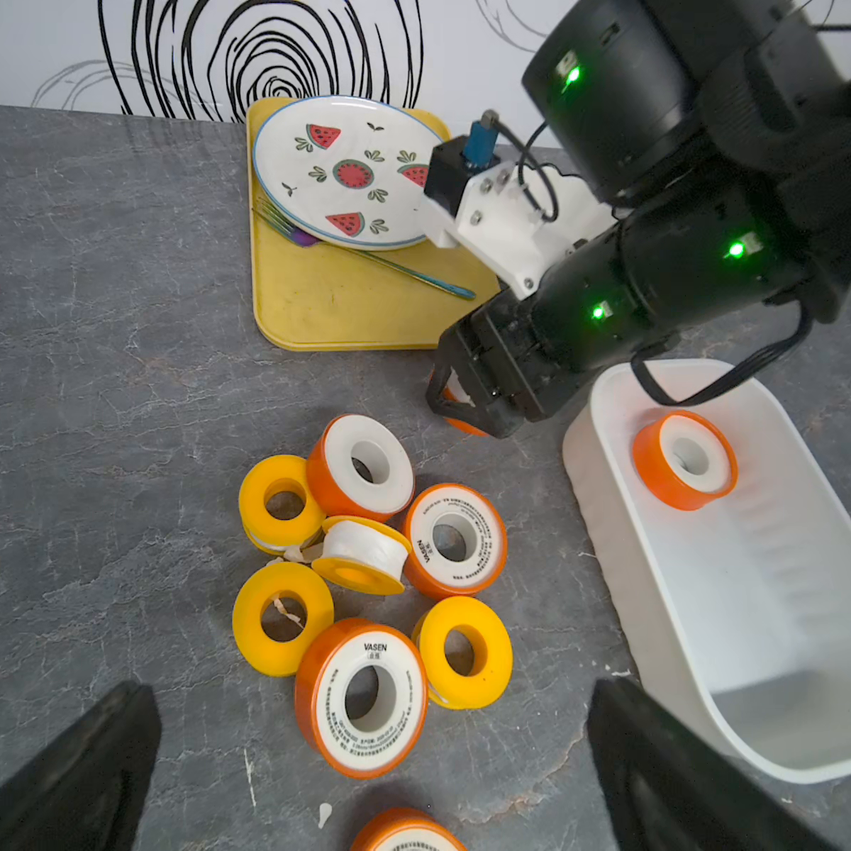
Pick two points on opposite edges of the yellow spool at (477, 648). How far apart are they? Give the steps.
Physical size ≈ 5.6 cm
Edges: (424, 665), (510, 639)
Size in the image = sqrt((510 - 424)^2 + (665 - 639)^2) = 90 px
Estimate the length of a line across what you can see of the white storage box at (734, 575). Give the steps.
Physical size ≈ 17.1 cm
Edges: (627, 637), (845, 512)
Size in the image = sqrt((845 - 627)^2 + (637 - 512)^2) = 251 px
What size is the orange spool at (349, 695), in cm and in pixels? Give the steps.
Physical size ≈ 7.5 cm
Edges: (295, 679), (424, 718)
Size in the image = sqrt((424 - 295)^2 + (718 - 679)^2) = 135 px
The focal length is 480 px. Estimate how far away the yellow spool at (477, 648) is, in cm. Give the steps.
Depth = focal length * physical size / size in the image = 480 * 5.6 / 90 = 29.9 cm
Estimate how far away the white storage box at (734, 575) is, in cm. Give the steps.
Depth = focal length * physical size / size in the image = 480 * 17.1 / 251 = 32.7 cm
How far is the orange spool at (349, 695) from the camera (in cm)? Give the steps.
Depth = focal length * physical size / size in the image = 480 * 7.5 / 135 = 26.7 cm
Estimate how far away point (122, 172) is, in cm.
44.3
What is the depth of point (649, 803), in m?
0.079
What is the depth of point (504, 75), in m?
0.530
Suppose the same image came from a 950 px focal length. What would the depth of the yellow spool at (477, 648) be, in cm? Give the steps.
Depth = focal length * physical size / size in the image = 950 * 5.6 / 90 = 59.1 cm
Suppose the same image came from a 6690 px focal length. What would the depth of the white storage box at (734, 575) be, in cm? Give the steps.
Depth = focal length * physical size / size in the image = 6690 * 17.1 / 251 = 455.8 cm
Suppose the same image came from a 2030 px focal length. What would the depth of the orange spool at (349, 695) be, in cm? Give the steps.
Depth = focal length * physical size / size in the image = 2030 * 7.5 / 135 = 112.8 cm
